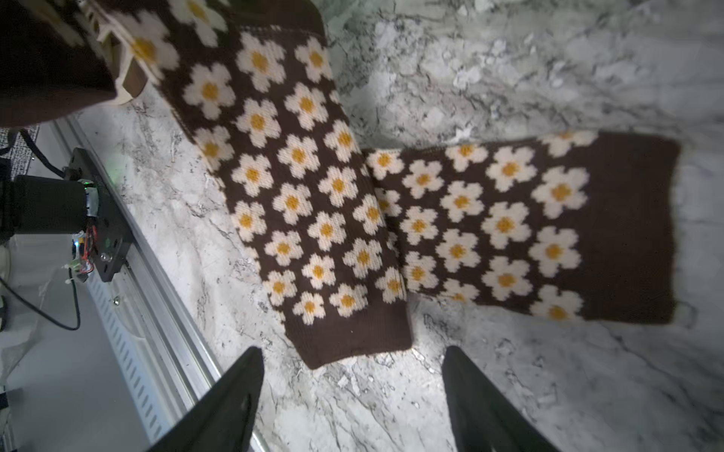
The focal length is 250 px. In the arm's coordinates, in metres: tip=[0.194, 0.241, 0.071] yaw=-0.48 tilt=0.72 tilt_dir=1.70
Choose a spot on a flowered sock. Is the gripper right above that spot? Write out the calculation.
Flowered sock: pixel (531, 226)
Going straight down, the gripper lands at: (395, 326)
Gap right in the image ~ 0.066 m
Gap up in the image ~ 0.050 m
Image right, in the arm's axes = (cos(yaw), sin(yaw)) = (cos(-0.48), sin(-0.48)) = (0.887, -0.462)
Image up, in the arm's axes = (-sin(yaw), cos(yaw)) = (0.462, 0.887)
Move = gap right * image right + gap up * image up = 0.066 * (0.887, -0.462) + 0.050 * (0.462, 0.887) = (0.082, 0.014) m
New position = tip + move = (0.194, 0.241) + (0.082, 0.014) = (0.276, 0.255) m
Distance to move = sqrt(0.082**2 + 0.014**2) = 0.083 m
Lined up (within 0.02 m)? 0.083 >= 0.02, so no
